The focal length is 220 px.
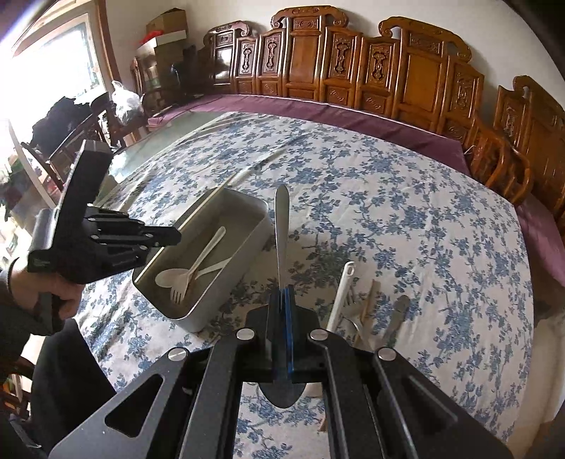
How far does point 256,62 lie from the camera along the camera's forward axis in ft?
3.750

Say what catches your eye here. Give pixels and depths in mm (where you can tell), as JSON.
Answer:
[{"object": "box", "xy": [248, 226]}, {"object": "metal spoon", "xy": [281, 226], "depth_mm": 151}, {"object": "blue floral tablecloth", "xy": [388, 218], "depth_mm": 349}, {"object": "wooden chopstick", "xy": [367, 300], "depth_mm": 262}, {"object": "plastic spoon", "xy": [169, 276], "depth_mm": 281}]

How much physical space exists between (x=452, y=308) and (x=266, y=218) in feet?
1.010

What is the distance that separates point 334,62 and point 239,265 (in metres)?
1.274

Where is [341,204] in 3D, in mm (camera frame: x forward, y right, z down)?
(375, 107, -60)

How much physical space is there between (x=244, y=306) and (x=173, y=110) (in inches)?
63.81

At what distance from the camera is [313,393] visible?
0.647 ft

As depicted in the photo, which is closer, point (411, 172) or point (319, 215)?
point (319, 215)

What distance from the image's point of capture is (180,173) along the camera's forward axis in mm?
485

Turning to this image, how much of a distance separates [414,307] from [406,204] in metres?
0.208

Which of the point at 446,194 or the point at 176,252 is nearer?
the point at 176,252

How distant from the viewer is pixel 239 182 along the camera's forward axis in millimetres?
436

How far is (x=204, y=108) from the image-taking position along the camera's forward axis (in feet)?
3.922

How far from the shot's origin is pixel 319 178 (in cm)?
42.7

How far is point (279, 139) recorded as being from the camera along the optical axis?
549 millimetres

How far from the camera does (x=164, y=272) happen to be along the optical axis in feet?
0.933

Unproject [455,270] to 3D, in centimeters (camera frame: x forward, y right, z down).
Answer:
(27.2, 28.8, 5.3)

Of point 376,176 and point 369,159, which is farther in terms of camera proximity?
point 369,159
